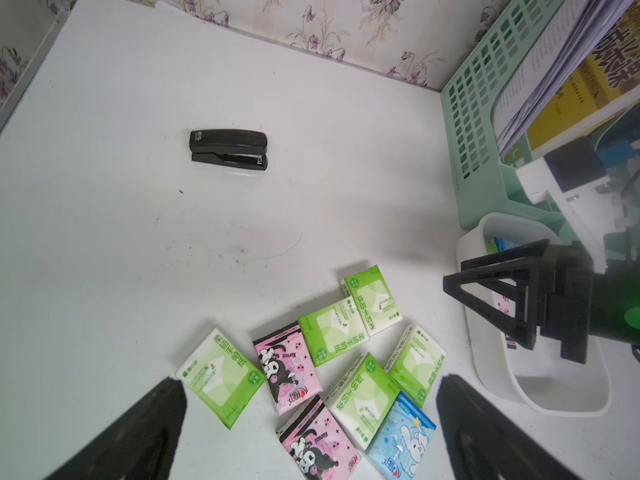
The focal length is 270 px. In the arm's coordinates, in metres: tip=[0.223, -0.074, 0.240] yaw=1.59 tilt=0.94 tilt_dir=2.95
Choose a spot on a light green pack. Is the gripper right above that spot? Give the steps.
Light green pack: pixel (218, 372)
Where the gripper would land: (257, 377)
Offset right in the picture ≈ -0.039 m
Offset up in the picture ≈ 0.005 m
Picture right, in the arm's axes = (cos(yaw), sin(yaw)) = (cos(1.59), sin(1.59)) = (-0.019, 1.000)
Picture up, in the arm's axes = (-sin(yaw), cos(yaw)) = (-1.000, -0.019)
Move = offset right · picture right + offset up · picture up = -0.039 · (-0.019, 1.000) + 0.005 · (-1.000, -0.019) = (-0.004, -0.039) m
Target = tip + move = (0.223, -0.074) + (-0.004, -0.039) = (0.219, -0.113) m
Length of the move = √((-0.004)² + (-0.039)²) = 0.039 m
Lined up (within 0.02 m)? 0.039 ≥ 0.02, so no
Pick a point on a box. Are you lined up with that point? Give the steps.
Box: pixel (362, 397)
Where the gripper would land: (257, 377)
Offset right in the picture ≈ 0.113 m
Offset up in the picture ≈ -0.018 m
Picture right, in the arm's axes = (cos(yaw), sin(yaw)) = (cos(1.59), sin(1.59)) = (-0.019, 1.000)
Picture up, in the arm's axes = (-sin(yaw), cos(yaw)) = (-1.000, -0.019)
Move = offset right · picture right + offset up · picture up = 0.113 · (-0.019, 1.000) + (-0.018) · (-1.000, -0.019) = (0.016, 0.113) m
Target = tip + move = (0.223, -0.074) + (0.016, 0.113) = (0.239, 0.039) m
Length of the move = √(0.016² + 0.113²) = 0.114 m
Lined up (within 0.02 m)? 0.114 ≥ 0.02, so no
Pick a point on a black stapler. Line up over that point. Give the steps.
Black stapler: pixel (236, 149)
Where the gripper would land: (257, 377)
Offset right in the picture ≈ -0.051 m
Offset up in the picture ≈ 0.259 m
Picture right, in the arm's axes = (cos(yaw), sin(yaw)) = (cos(1.59), sin(1.59)) = (-0.019, 1.000)
Picture up, in the arm's axes = (-sin(yaw), cos(yaw)) = (-1.000, -0.019)
Move = offset right · picture right + offset up · picture up = -0.051 · (-0.019, 1.000) + 0.259 · (-1.000, -0.019) = (-0.258, -0.056) m
Target = tip + move = (0.223, -0.074) + (-0.258, -0.056) = (-0.035, -0.130) m
Length of the move = √((-0.258)² + (-0.056)²) = 0.264 m
Lined up already (within 0.02 m)? 0.264 ≥ 0.02, so no
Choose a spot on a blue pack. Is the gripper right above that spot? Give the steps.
Blue pack: pixel (396, 449)
Where the gripper would land: (257, 377)
Offset right in the picture ≈ 0.149 m
Offset up in the picture ≈ -0.064 m
Picture right, in the arm's axes = (cos(yaw), sin(yaw)) = (cos(1.59), sin(1.59)) = (-0.019, 1.000)
Picture up, in the arm's axes = (-sin(yaw), cos(yaw)) = (-1.000, -0.019)
Move = offset right · picture right + offset up · picture up = 0.149 · (-0.019, 1.000) + (-0.064) · (-1.000, -0.019) = (0.061, 0.150) m
Target = tip + move = (0.223, -0.074) + (0.061, 0.150) = (0.284, 0.076) m
Length of the move = √(0.061² + 0.150²) = 0.162 m
Lined up (within 0.02 m)? 0.162 ≥ 0.02, so no
